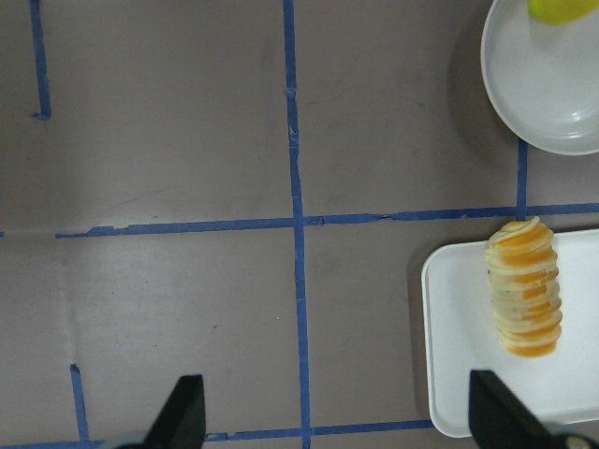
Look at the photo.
From the end effector fingertips to the plate near [539, 65] it is 41.8 cm.
